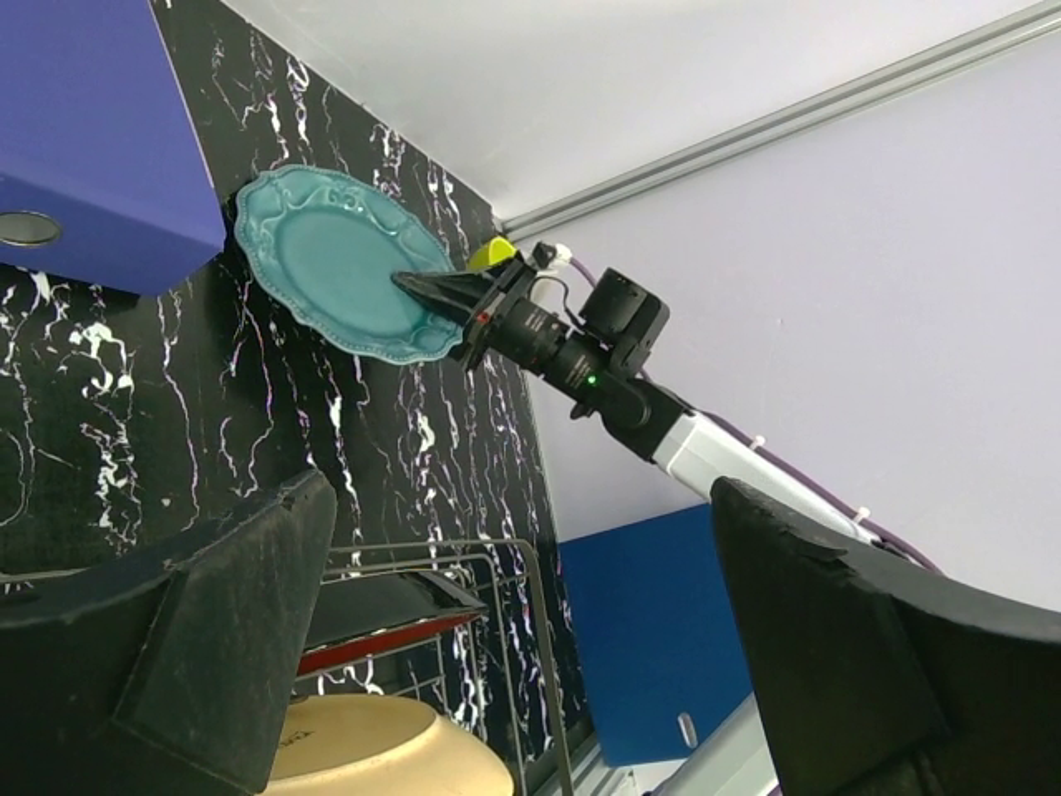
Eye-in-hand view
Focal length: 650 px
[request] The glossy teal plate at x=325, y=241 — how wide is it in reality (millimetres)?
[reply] roughly 203 millimetres
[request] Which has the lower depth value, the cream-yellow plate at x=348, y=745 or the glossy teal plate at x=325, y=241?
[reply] The cream-yellow plate, I think.
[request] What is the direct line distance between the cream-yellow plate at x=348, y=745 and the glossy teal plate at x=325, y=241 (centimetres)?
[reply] Roughly 40.6 centimetres in a straight line.
